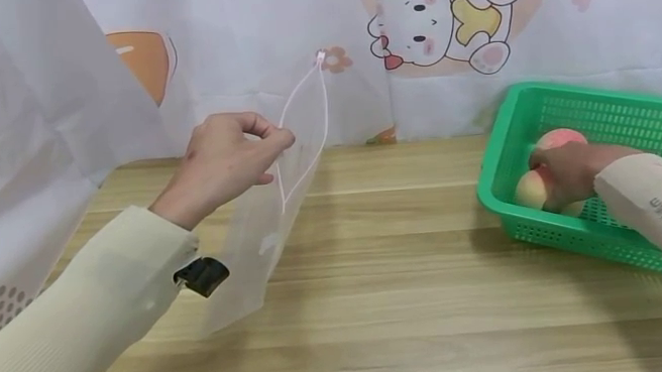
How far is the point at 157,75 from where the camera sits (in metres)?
0.590

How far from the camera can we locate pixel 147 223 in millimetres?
343

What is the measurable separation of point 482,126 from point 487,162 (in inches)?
7.13

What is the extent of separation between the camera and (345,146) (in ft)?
2.420

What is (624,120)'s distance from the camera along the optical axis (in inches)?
23.56

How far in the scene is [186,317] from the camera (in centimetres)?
57.5

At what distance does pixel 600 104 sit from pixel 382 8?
0.338 metres

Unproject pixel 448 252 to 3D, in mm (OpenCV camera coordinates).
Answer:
(145, 90, 576)

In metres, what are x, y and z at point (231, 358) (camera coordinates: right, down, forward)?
(-0.099, 0.194, 0.533)

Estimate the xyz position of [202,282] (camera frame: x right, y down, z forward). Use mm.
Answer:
(-95, 79, 387)

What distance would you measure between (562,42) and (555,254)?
30.4 cm

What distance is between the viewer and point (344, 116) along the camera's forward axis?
683mm

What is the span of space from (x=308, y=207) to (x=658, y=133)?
497 millimetres

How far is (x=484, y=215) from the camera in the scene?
23.65 inches

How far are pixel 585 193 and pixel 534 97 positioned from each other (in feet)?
0.740

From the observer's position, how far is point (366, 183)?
670 mm

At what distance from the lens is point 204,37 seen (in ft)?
1.963
